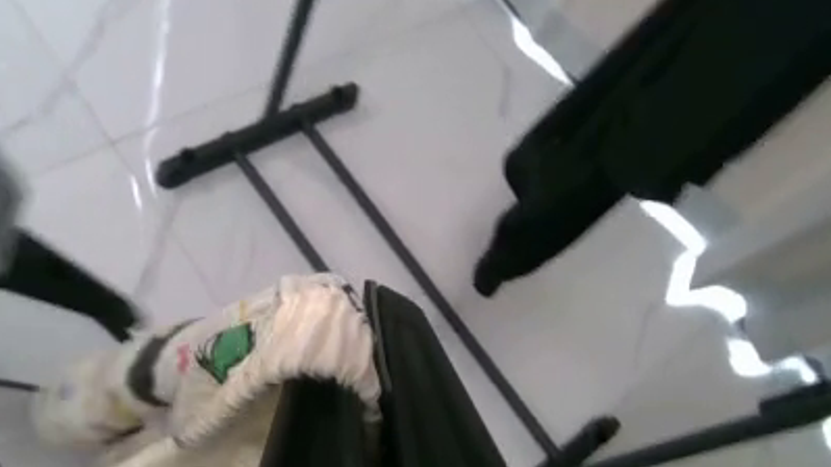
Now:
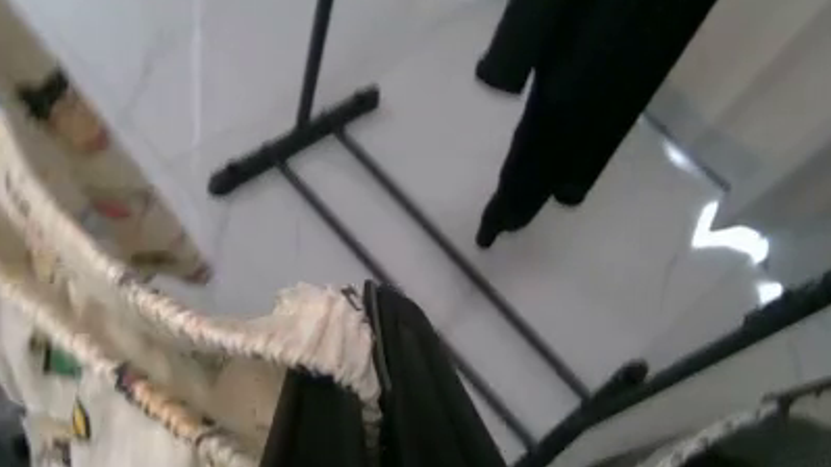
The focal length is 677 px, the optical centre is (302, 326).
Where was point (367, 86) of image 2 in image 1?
[346, 84]
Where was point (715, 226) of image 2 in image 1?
[693, 284]
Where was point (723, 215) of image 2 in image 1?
[702, 274]
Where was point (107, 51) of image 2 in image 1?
[55, 2]
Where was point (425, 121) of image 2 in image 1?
[406, 131]
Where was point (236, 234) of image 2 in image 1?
[183, 234]
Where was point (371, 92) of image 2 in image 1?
[350, 90]
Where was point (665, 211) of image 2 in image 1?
[640, 261]
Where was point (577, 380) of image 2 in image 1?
[543, 432]
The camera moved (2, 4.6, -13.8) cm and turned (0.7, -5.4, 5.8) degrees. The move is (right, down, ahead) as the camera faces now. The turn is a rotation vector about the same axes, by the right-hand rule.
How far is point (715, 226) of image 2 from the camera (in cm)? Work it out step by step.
Match in image 1: (693, 284)
Lens distortion: small
Corrected for the turn = (693, 284) rotated by (-0.7, 5.4, -5.8) degrees = (776, 245)
Disparity in x = 776 - 715 = 61 px
Pixels from centre = 776 - 302 = 474 px
Depth = (focal length × move right - pixels from centre × move ahead) / disparity = (677 × 2 - 474 × (-13.8)) / 61 = (1354 - (-6541.2)) / 61 = 7895.2 / 61 = 129.4 cm
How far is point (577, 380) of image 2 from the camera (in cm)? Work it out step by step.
Match in image 1: (543, 432)
Lens distortion: small
Corrected for the turn = (543, 432) rotated by (-0.7, 5.4, -5.8) degrees = (629, 416)
Disparity in x = 629 - 577 = 52 px
Pixels from centre = 629 - 302 = 327 px
Depth = (focal length × move right - pixels from centre × move ahead) / disparity = (677 × 2 - 327 × (-13.8)) / 52 = (1354 - (-4512.6)) / 52 = 5866.6 / 52 = 112.8 cm
